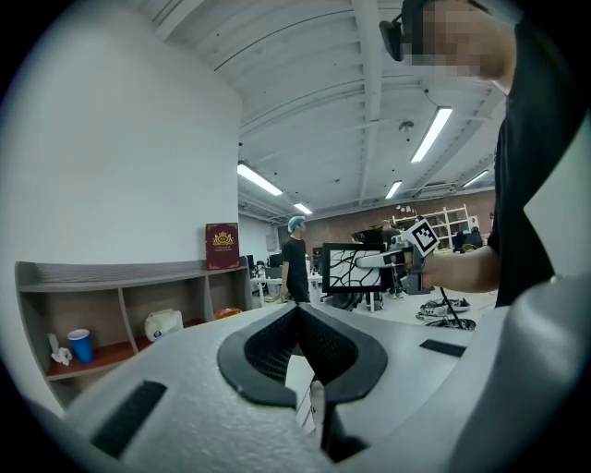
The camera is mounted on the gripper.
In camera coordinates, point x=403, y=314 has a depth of one hundred seventy-six centimetres.
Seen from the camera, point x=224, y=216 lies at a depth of eighty centimetres.
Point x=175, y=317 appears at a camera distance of thirty-six centimetres.
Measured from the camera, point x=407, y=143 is one hundred eighty-five centimetres away.
